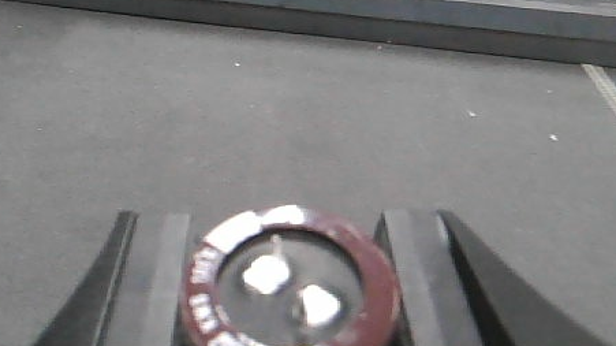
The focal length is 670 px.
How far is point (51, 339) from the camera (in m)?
0.08
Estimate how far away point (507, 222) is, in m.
0.67
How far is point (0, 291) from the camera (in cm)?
53.4
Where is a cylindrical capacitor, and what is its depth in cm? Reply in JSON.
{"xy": [290, 305], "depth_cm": 8.7}
